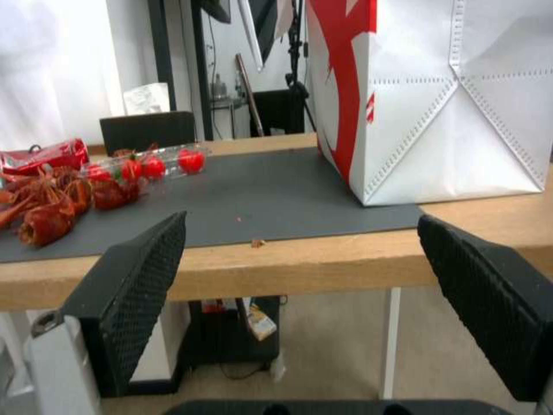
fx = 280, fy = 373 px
What's the camera depth reading for the point at 44,178? Report lengths in inches.
Answer: 15.9
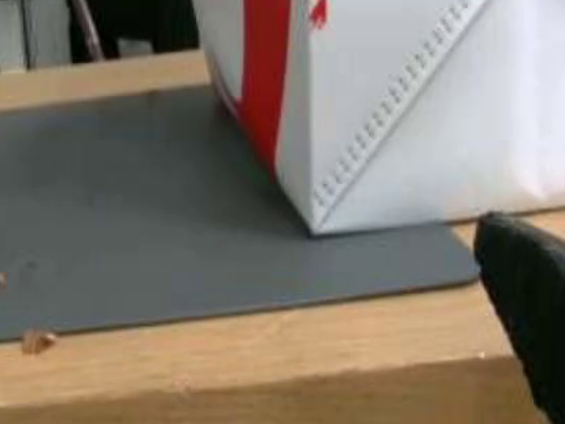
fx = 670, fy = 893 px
What's the camera depth reading for the point at 381,369? Report lengths in inches.
Answer: 8.1
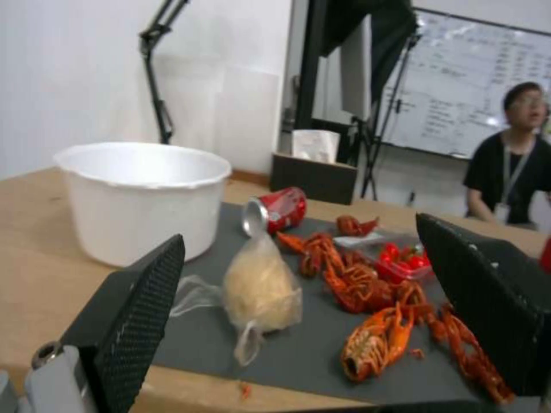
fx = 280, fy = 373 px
What's the camera depth reading for the point at 528,144? Report lengths in inches.
Answer: 69.3
